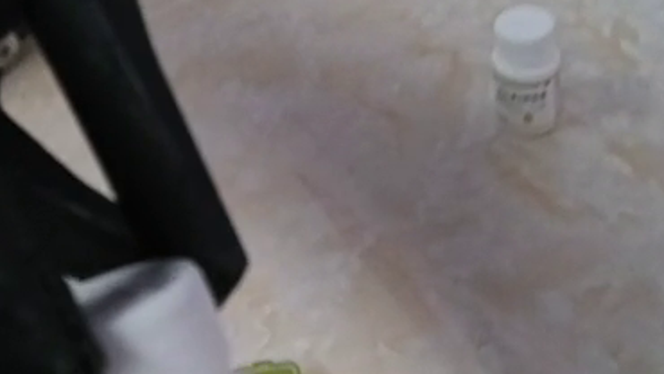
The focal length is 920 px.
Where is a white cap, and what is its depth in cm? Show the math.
Pixel: (524, 36)
Edges: (496, 41), (555, 41)
Size in the image = 555 − 496 = 59 px
Real size ≈ 2.8 cm
Depth = focal length × real size ÷ size in the image = 920 × 2.8 ÷ 59 = 43.7 cm
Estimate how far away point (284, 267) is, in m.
0.433
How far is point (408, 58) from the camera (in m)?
0.515
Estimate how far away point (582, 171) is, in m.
0.424
